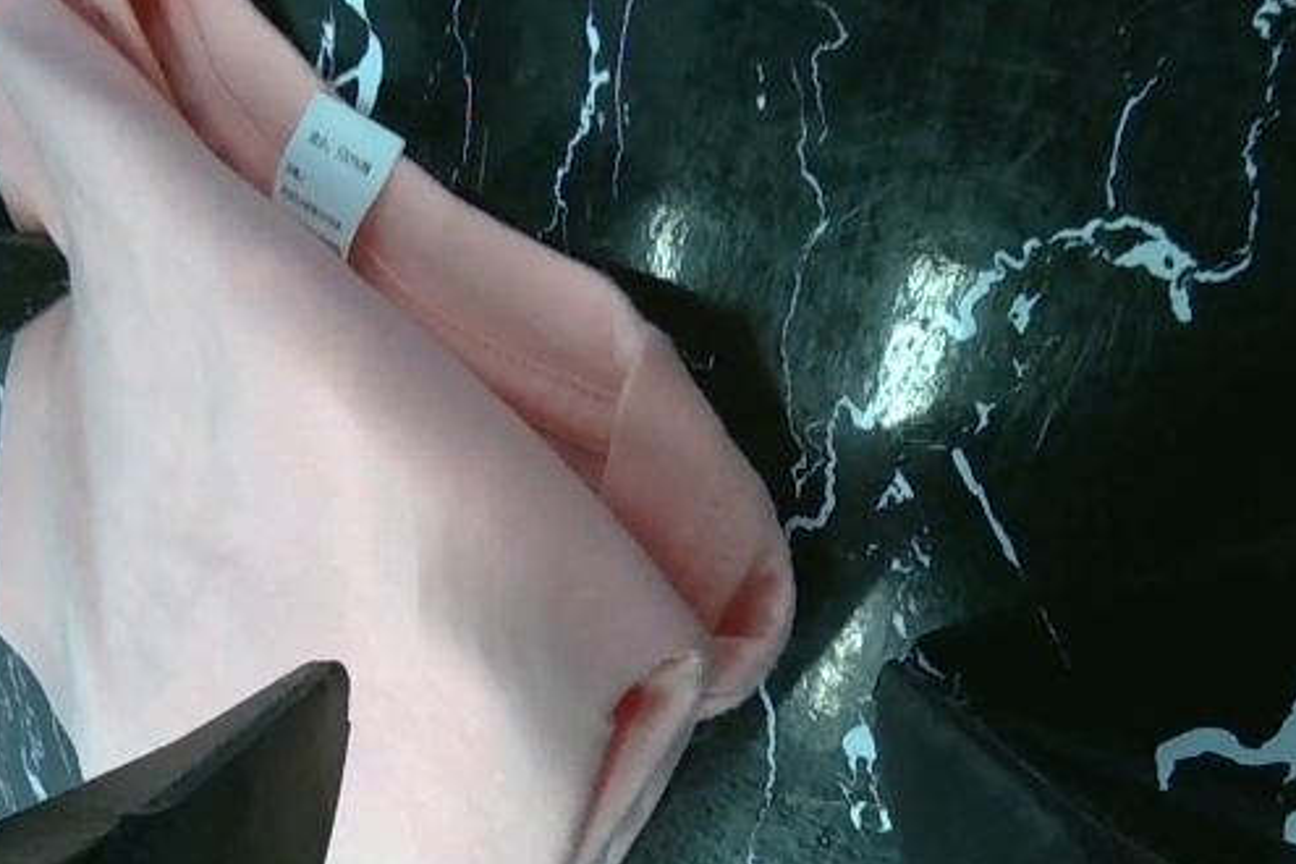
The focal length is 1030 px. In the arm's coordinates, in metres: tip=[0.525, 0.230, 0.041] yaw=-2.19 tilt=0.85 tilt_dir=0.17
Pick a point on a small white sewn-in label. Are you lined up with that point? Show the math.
Small white sewn-in label: at (339, 158)
Where the gripper would land if lowered vertically: (613, 681)
Offset right in the image ≈ -0.077 m
Offset up in the image ≈ 0.075 m
Image right, in the arm's axes = (cos(yaw), sin(yaw)) = (cos(-2.19), sin(-2.19)) = (-0.580, -0.814)
Image up, in the arm's axes = (-sin(yaw), cos(yaw)) = (0.814, -0.580)
Move = offset right * image right + offset up * image up = -0.077 * (-0.580, -0.814) + 0.075 * (0.814, -0.580) = (0.106, 0.019) m
Goal = tip + move = (0.525, 0.230) + (0.106, 0.019) = (0.631, 0.249) m
Length of the move = sqrt(0.106^2 + 0.019^2) = 0.108 m
Lined up (within 0.02 m)? 0.108 >= 0.02, so no
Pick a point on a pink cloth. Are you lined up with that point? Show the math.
Pink cloth: at (420, 462)
Where the gripper would land if lowered vertically: (613, 681)
Offset right in the image ≈ -0.034 m
Offset up in the image ≈ 0.029 m
Image right, in the arm's axes = (cos(yaw), sin(yaw)) = (cos(-2.19), sin(-2.19)) = (-0.580, -0.814)
Image up, in the arm's axes = (-sin(yaw), cos(yaw)) = (0.814, -0.580)
Move = offset right * image right + offset up * image up = -0.034 * (-0.580, -0.814) + 0.029 * (0.814, -0.580) = (0.043, 0.011) m
Goal = tip + move = (0.525, 0.230) + (0.043, 0.011) = (0.568, 0.241) m
Length of the move = sqrt(0.043^2 + 0.011^2) = 0.044 m
Lined up (within 0.02 m)? 0.044 >= 0.02, so no
